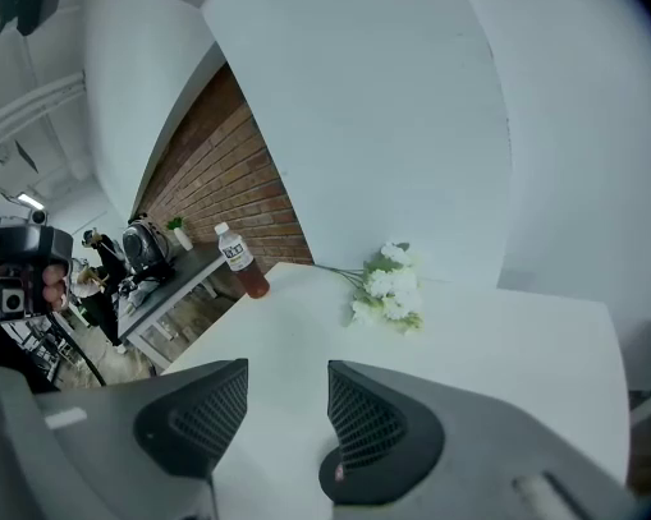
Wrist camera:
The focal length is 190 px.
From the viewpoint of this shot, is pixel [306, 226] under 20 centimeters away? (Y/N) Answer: N
